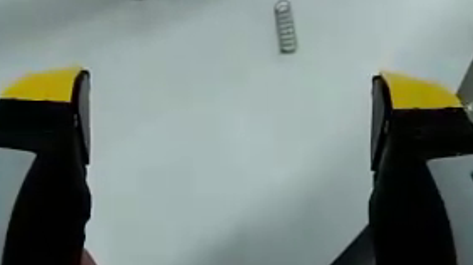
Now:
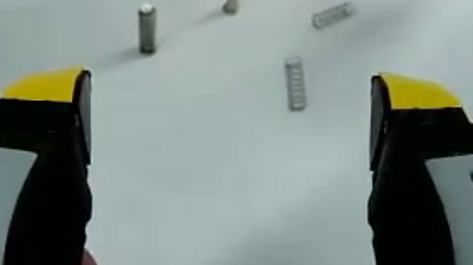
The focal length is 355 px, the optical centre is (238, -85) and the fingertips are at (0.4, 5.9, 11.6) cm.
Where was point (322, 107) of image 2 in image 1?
[313, 53]
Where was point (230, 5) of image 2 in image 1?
out of view
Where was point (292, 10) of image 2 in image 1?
out of view
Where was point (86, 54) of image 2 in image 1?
[78, 6]
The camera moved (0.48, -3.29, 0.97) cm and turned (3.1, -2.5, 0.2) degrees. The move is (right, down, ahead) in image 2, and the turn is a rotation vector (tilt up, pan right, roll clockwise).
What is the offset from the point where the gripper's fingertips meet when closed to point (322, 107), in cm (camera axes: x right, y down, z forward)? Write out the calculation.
Same point in image 1: (313, 53)
Lens distortion: too large to triangulate
Estimated depth: about 27.2 cm
Right of the camera: about 7.3 cm
Down from the camera: about 16.8 cm
Offset = (right, down, depth) - fingertips = (7.3, 16.8, 27.2) - (0.4, 5.9, 11.6) = (6.9, 10.9, 15.6) cm
Would closing now pinch that exact spot? no
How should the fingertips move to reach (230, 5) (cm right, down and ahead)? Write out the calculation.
Same point in image 1: out of view, so can't triangulate
Estimated depth: about 35.6 cm
Right of the camera: about -0.8 cm
Down from the camera: about 9.3 cm
Offset = (right, down, depth) - fingertips = (-0.8, 9.3, 35.6) - (0.4, 5.9, 11.6) = (-1.2, 3.4, 24.0) cm
Would closing now pinch that exact spot? no
